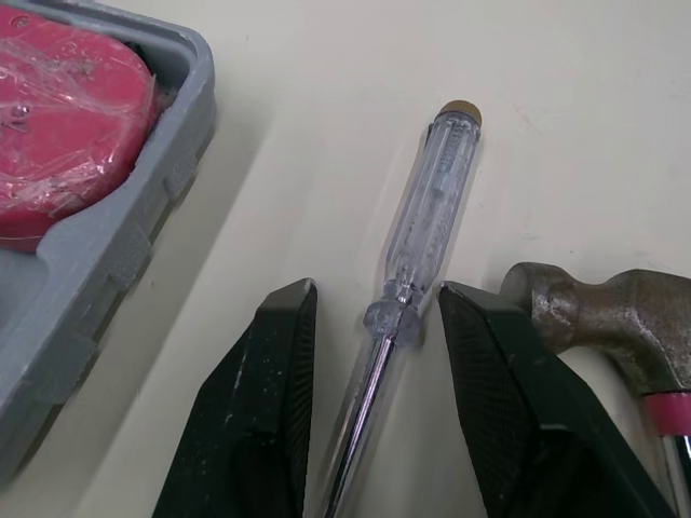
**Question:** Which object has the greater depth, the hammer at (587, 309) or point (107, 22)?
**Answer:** Point (107, 22).

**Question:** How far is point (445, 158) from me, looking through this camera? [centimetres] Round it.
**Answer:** Roughly 11 cm.

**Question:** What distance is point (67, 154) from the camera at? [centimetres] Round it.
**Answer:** Roughly 9 cm.

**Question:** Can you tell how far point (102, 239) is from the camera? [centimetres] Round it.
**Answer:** Roughly 9 cm.

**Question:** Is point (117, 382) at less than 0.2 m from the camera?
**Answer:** Yep.

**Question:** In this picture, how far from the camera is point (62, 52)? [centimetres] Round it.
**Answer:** Roughly 11 cm.

